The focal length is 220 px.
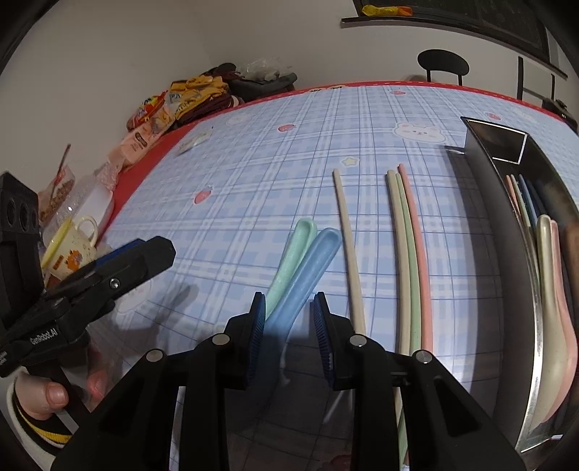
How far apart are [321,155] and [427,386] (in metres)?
0.23

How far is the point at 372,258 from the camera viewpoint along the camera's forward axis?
0.462 feet

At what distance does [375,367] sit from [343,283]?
0.08 meters

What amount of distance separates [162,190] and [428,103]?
0.46 m

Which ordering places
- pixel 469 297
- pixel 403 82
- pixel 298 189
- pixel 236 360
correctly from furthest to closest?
1. pixel 403 82
2. pixel 298 189
3. pixel 469 297
4. pixel 236 360

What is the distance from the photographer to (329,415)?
0.09m

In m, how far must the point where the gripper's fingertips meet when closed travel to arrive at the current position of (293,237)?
0.05

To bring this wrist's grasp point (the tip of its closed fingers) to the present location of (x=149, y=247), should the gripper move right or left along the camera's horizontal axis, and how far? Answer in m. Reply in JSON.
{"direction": "left", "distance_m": 0.073}

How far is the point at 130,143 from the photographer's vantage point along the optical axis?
0.52 m

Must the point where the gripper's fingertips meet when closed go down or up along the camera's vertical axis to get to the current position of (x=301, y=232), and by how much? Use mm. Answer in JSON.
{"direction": "up", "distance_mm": 43}

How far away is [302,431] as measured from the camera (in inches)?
3.44

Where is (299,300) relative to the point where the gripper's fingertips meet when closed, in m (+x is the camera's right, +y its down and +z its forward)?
(0.006, -0.001, 0.003)

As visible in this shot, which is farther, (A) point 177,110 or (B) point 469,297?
(A) point 177,110

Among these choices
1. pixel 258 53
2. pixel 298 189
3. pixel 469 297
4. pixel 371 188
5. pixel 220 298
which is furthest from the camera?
pixel 258 53

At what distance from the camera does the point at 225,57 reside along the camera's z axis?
89.8cm

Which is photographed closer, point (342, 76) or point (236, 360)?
point (236, 360)

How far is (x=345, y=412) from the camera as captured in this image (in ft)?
0.29

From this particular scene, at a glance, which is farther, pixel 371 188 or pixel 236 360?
pixel 371 188

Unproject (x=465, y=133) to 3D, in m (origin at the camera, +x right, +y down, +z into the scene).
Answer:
(0.223, -0.135, 0.189)

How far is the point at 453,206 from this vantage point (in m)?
0.14

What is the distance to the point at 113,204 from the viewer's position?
1.190 feet

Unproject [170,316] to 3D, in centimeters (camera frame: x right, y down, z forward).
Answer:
(-9.9, 6.3, 16.1)

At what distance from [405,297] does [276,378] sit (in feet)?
0.29

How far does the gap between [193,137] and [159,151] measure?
0.463 ft

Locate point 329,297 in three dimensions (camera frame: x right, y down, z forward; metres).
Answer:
(0.026, 0.035, 0.134)

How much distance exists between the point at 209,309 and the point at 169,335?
0.143 feet

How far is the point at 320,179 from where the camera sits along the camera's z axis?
20.6 centimetres
